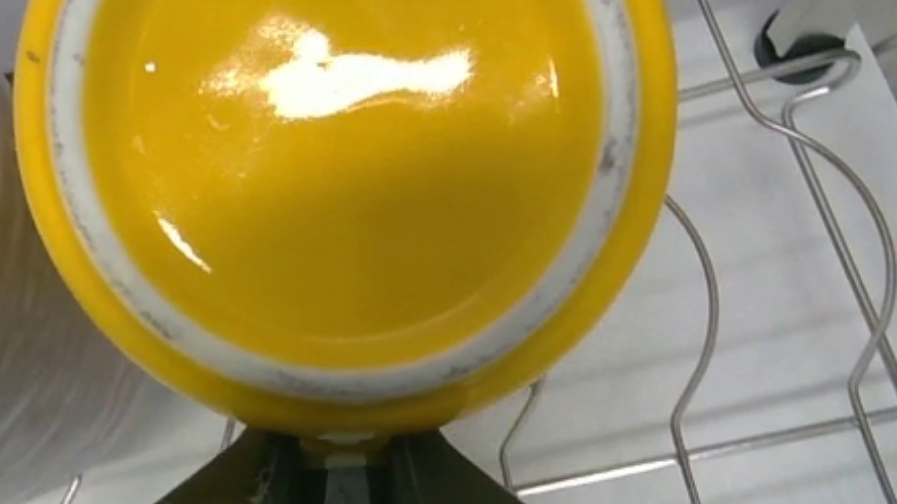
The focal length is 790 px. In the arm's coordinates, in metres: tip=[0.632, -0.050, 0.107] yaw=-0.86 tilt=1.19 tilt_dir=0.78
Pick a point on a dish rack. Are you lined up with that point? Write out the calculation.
Dish rack: at (788, 375)
Going straight down, the gripper lands at: (345, 398)
Gap right in the picture: about 0.107 m
Gap up in the picture: about 0.017 m
Picture right, in the arm's axes = (cos(yaw), sin(yaw)) = (cos(-0.86), sin(-0.86)) = (0.652, -0.758)
Picture up, in the arm's axes = (-sin(yaw), cos(yaw)) = (0.758, 0.652)
Move = gap right * picture right + gap up * picture up = 0.107 * (0.652, -0.758) + 0.017 * (0.758, 0.652) = (0.083, -0.070) m
New position = tip + move = (0.632, -0.050) + (0.083, -0.070) = (0.715, -0.120) m
Distance to move = sqrt(0.083^2 + (-0.070)^2) = 0.109 m
Lined up (within 0.02 m)? 0.109 >= 0.02, so no
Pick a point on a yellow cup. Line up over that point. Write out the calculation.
Yellow cup: at (347, 96)
Going straight down, the gripper lands at: (345, 398)
Gap right in the picture: about 0.014 m
Gap up in the picture: about 0.024 m
Picture right, in the arm's axes = (cos(yaw), sin(yaw)) = (cos(-0.86), sin(-0.86)) = (0.652, -0.758)
Picture up, in the arm's axes = (-sin(yaw), cos(yaw)) = (0.758, 0.652)
Move = gap right * picture right + gap up * picture up = 0.014 * (0.652, -0.758) + 0.024 * (0.758, 0.652) = (0.027, 0.005) m
New position = tip + move = (0.632, -0.050) + (0.027, 0.005) = (0.659, -0.045) m
Distance to move = sqrt(0.027^2 + 0.005^2) = 0.027 m
Lined up to begin with (within 0.02 m)? 0.027 >= 0.02, so no
